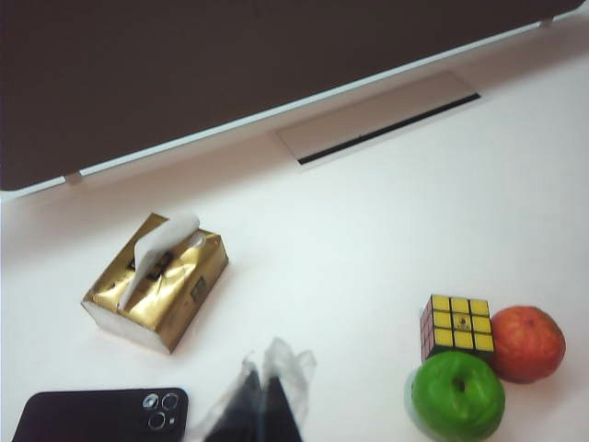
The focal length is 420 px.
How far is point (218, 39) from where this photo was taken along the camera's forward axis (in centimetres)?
58.3

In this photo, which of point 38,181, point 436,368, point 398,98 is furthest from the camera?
point 398,98

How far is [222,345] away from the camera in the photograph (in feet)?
1.537

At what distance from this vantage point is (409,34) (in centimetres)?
74.8

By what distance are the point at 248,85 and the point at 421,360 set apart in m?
0.470

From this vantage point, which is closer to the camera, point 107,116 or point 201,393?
point 201,393

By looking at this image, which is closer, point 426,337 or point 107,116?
point 426,337

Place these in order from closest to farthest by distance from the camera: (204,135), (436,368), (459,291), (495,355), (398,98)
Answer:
(436,368) < (495,355) < (459,291) < (204,135) < (398,98)

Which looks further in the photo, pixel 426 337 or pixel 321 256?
pixel 321 256

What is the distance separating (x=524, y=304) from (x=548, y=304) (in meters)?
0.028

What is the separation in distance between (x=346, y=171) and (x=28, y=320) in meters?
0.461

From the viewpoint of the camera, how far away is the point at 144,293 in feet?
1.452

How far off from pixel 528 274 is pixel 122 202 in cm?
55.7

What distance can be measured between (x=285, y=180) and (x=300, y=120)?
0.150 meters

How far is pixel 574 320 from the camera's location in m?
0.479

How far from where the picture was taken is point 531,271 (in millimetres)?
523

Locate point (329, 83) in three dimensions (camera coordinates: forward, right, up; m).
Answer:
(0.738, 0.047, 0.245)

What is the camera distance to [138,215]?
59.3 cm

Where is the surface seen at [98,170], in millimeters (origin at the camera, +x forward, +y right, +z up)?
(655, -317, 80)

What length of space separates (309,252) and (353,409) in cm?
19.8

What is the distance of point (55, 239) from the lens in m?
0.569

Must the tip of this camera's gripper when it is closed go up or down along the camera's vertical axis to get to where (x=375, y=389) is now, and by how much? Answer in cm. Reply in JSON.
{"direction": "down", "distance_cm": 13.5}

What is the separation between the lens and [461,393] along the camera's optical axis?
36.5 cm

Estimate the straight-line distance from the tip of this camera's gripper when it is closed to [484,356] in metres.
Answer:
0.374

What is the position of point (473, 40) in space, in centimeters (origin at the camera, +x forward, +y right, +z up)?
(84.3, 34.3, 36.5)

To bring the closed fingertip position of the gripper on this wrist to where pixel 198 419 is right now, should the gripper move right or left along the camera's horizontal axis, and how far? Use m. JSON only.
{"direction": "left", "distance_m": 0.095}

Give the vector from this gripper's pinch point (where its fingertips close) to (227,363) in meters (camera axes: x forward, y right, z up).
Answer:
(0.361, -0.072, -0.116)
